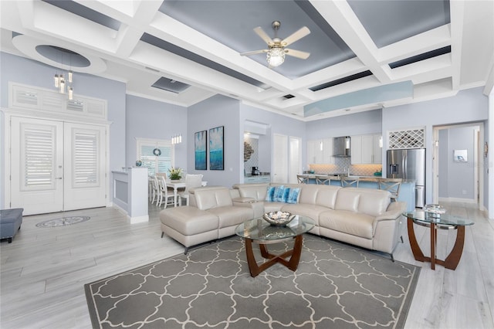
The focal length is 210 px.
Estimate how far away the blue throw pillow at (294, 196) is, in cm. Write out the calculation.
Opposite edges: (295, 187), (292, 203)
True size ≈ 33.5 cm
Size in pixels = √((295 − 292)² + (203 − 187)²) = 16 px
Depth = focal length × true size ÷ size in pixels = 210 × 33.5 ÷ 16 = 439.7 cm
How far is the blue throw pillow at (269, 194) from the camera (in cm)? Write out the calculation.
Opposite edges: (271, 186), (269, 201)
True size ≈ 34.2 cm
Size in pixels = √((271 − 269)² + (201 − 186)²) = 15 px
Depth = focal length × true size ÷ size in pixels = 210 × 34.2 ÷ 15 = 478.8 cm
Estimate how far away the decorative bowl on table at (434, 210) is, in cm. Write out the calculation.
Opposite edges: (423, 208), (445, 213)
True size ≈ 28.2 cm
Size in pixels = √((445 − 423)² + (213 − 208)²) = 23 px
Depth = focal length × true size ÷ size in pixels = 210 × 28.2 ÷ 23 = 257.5 cm
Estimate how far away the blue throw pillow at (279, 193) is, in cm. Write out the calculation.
Opposite edges: (280, 185), (277, 202)
True size ≈ 36.1 cm
Size in pixels = √((280 − 277)² + (202 − 185)²) = 17 px
Depth = focal length × true size ÷ size in pixels = 210 × 36.1 ÷ 17 = 445.9 cm
